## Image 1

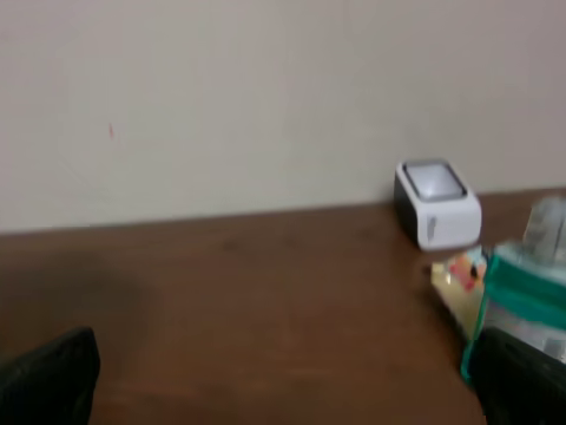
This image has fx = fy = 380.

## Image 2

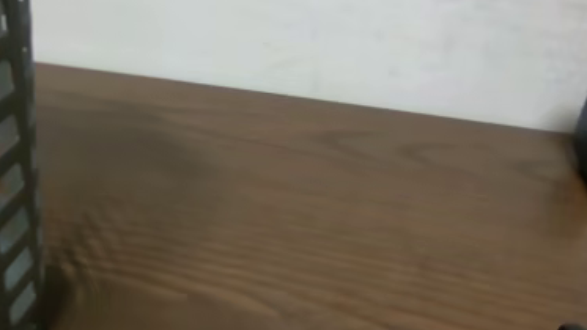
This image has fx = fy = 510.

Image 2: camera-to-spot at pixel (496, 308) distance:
34.3 centimetres
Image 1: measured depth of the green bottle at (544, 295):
25.1 centimetres
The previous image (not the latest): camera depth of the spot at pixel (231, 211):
64.5 centimetres
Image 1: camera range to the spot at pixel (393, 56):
56.1 centimetres
